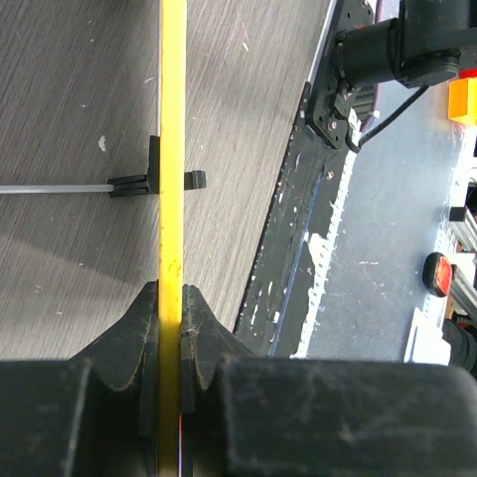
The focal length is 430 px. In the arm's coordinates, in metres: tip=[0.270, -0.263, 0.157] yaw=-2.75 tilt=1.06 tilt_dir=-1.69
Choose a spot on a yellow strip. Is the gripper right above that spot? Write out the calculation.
Yellow strip: at (174, 129)
Spot straight below the gripper: (15, 269)
Gap right in the image ≈ -0.025 m (as if seen from straight overhead; perspective puts the point's pixel right of the landing spot)
Gap up in the image ≈ 0.046 m
Image right, in the arm's axes = (cos(yaw), sin(yaw)) = (cos(-2.75), sin(-2.75)) = (-0.924, -0.382)
Image up, in the arm's axes = (-sin(yaw), cos(yaw)) = (0.382, -0.924)
Move = gap right × image right + gap up × image up = -0.025 × (-0.924, -0.382) + 0.046 × (0.382, -0.924) = (0.041, -0.033) m
New position = tip + move = (0.270, -0.263) + (0.041, -0.033) = (0.311, -0.296) m
Distance to move = √(0.041² + (-0.033)²) = 0.053 m
Lined up (within 0.02 m)? 0.053 ≥ 0.02, so no
